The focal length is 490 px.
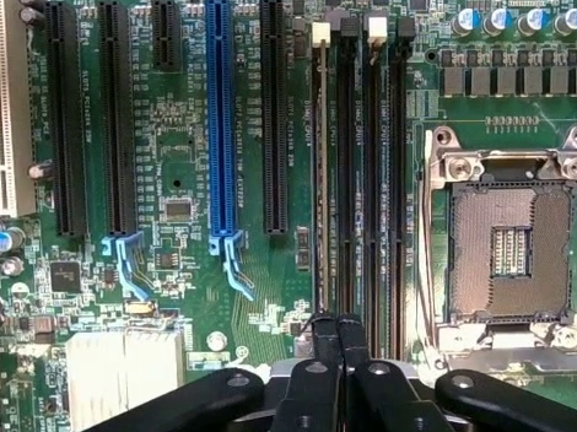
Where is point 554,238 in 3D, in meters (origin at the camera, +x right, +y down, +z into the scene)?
(0.108, 0.009, 0.194)

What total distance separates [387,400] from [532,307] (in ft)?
0.42

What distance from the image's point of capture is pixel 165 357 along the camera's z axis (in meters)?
0.20

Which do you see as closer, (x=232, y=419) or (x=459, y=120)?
(x=232, y=419)

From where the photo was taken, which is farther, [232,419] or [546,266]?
[546,266]

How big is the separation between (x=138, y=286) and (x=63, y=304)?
0.105 ft

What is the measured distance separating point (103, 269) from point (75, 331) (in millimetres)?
30

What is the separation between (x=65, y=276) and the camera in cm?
19.8

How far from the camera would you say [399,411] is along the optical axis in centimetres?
9.1

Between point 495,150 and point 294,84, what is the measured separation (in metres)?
0.08

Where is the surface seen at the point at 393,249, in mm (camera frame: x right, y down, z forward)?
(42, 13, 193)

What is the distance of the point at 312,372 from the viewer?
4.35 inches

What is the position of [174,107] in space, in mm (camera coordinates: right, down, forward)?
(-45, -43, 190)

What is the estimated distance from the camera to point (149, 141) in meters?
0.19

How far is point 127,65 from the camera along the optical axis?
7.33 inches

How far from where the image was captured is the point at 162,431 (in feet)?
0.28

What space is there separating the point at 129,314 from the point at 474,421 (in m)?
0.14

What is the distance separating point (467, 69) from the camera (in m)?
0.18

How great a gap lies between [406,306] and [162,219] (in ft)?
0.34

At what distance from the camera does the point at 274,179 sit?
0.623 feet

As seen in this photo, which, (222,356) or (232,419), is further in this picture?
(222,356)
